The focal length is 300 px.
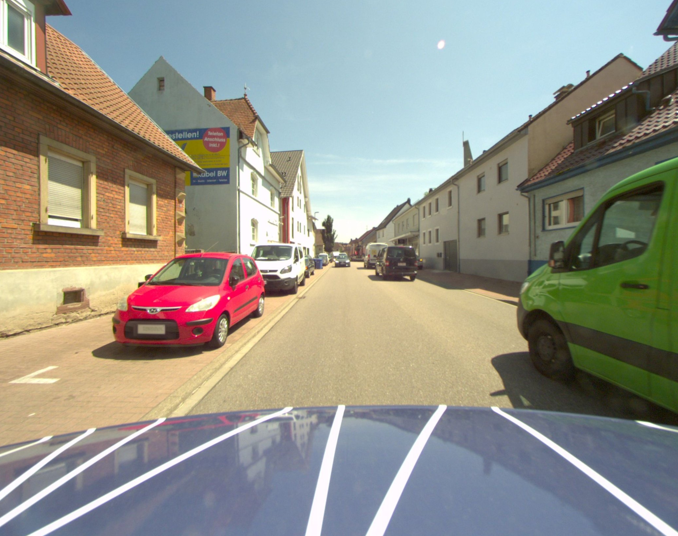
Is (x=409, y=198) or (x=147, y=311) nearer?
(x=147, y=311)

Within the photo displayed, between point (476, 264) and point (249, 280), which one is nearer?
point (249, 280)

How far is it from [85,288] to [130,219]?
2397 mm

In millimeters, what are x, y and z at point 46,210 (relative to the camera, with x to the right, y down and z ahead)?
(-5813, -1138, 5998)

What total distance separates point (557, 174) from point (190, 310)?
42.9 ft

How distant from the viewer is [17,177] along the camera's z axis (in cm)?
534

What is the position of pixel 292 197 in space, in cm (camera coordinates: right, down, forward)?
(-448, -686, 2888)

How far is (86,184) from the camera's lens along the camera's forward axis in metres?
6.67

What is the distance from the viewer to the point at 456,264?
22.2 metres

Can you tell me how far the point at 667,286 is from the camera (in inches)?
86.7

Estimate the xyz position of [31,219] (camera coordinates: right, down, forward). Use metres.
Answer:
(-5.65, -0.89, 5.57)

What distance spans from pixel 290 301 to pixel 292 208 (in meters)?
21.8

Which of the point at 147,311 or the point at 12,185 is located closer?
the point at 147,311

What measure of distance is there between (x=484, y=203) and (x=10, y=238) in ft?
62.4

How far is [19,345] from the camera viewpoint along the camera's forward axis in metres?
5.39

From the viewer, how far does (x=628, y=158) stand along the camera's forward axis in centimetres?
810

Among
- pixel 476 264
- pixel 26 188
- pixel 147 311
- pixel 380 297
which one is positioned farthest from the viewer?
pixel 476 264

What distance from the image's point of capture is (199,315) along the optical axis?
4664 mm

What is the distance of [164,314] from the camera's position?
4.38m

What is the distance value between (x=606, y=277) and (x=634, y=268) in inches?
9.8

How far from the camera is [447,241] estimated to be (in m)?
23.8

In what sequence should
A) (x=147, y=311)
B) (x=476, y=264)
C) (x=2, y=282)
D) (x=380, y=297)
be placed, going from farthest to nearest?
(x=476, y=264)
(x=380, y=297)
(x=2, y=282)
(x=147, y=311)

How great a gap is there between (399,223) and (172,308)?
41.9 m
